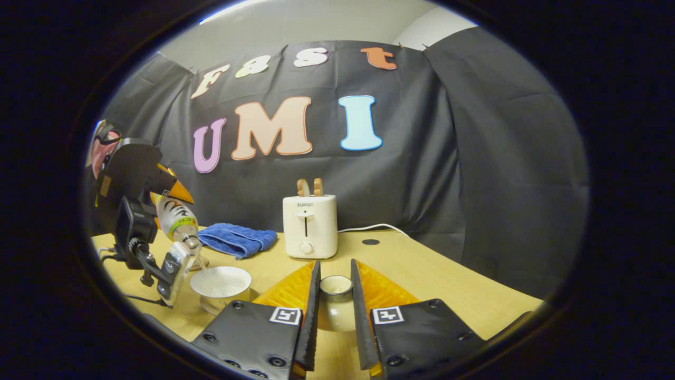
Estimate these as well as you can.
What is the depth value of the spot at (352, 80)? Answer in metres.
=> The depth is 0.682 m.
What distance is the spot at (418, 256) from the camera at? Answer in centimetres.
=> About 39.7 cm from the camera.
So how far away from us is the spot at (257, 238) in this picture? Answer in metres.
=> 0.479 m or so.
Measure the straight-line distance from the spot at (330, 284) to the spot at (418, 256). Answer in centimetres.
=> Approximately 37.8 cm.
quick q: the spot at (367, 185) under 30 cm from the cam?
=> nope
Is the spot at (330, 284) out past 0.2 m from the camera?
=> nope
